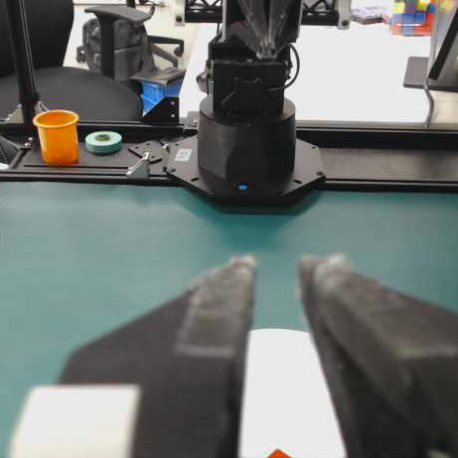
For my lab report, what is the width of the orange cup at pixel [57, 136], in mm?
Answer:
47 mm.
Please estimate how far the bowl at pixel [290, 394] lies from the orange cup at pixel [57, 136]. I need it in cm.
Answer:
45.9 cm.
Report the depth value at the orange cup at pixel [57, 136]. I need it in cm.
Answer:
78.4 cm.
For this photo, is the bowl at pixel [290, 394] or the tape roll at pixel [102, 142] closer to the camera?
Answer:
The bowl.
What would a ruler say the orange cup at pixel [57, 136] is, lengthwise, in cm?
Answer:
7.4 cm.
